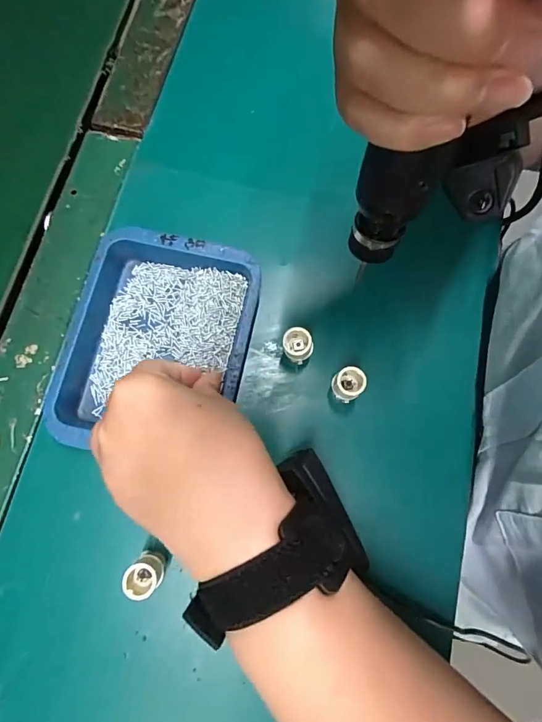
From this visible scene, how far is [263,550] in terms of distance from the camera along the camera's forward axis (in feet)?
0.531

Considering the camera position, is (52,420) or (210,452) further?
(52,420)

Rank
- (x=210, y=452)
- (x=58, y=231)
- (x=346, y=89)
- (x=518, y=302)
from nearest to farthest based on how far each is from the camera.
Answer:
(x=346, y=89)
(x=210, y=452)
(x=518, y=302)
(x=58, y=231)

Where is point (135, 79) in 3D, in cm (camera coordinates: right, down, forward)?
(-11.7, -24.4, 34.7)

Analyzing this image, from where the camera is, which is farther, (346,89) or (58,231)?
(58,231)

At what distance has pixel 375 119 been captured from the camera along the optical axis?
0.446 ft

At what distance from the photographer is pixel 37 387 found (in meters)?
0.286

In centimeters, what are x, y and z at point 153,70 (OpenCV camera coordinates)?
(-10.3, -25.5, 35.2)

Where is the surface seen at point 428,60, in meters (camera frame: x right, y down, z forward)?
(0.045, -0.087, 0.115)

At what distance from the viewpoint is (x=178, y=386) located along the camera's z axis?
0.205 m

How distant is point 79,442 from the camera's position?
10.24 inches

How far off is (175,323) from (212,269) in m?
0.049

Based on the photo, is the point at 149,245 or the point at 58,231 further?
the point at 58,231

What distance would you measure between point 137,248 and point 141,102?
0.489 ft

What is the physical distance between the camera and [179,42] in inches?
14.15

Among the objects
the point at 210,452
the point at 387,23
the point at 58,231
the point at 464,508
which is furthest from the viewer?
the point at 58,231

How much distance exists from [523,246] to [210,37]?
33.6cm

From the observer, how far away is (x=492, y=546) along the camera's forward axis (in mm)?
269

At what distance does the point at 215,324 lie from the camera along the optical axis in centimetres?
29.3

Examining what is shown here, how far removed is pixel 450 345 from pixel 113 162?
0.312m

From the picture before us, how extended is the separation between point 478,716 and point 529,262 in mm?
236

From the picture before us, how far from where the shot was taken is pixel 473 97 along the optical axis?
4.70 inches
